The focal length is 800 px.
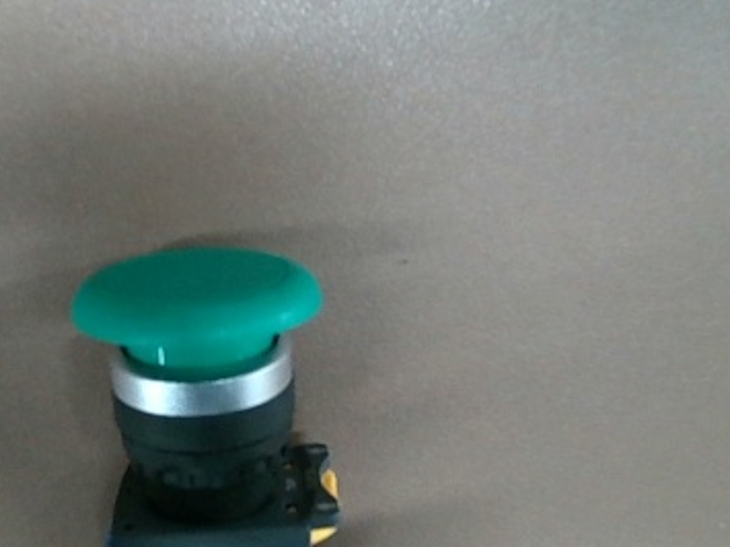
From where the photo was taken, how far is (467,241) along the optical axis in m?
0.153

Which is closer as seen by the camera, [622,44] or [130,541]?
[130,541]

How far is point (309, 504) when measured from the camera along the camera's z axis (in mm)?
137

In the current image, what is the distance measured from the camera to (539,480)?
0.169 metres

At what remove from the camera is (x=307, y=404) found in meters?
0.155

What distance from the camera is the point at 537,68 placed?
0.148 metres

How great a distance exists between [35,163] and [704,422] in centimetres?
14.2

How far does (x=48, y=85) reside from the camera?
13.2cm

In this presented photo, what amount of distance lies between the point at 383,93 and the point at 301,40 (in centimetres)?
1.7

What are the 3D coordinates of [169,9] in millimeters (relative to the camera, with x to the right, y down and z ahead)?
(-33, -45, 133)

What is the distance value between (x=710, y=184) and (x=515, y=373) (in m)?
0.051

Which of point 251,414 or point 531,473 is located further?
point 531,473

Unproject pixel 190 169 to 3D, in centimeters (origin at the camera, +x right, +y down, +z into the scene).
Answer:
(-3.1, -1.8, 14.0)

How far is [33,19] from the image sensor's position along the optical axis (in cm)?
12.9

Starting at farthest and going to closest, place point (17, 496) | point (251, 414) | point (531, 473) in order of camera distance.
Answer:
point (531, 473) > point (17, 496) > point (251, 414)

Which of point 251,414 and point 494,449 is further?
point 494,449

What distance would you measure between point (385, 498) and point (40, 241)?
0.279ft

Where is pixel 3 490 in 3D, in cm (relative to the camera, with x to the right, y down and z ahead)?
(-7.1, 4.2, 14.7)

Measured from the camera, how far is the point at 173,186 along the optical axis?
14.0 centimetres

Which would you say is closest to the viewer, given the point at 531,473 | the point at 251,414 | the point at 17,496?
the point at 251,414

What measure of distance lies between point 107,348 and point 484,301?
0.237 feet

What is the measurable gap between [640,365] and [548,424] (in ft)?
0.072

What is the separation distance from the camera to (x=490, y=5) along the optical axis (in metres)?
0.143
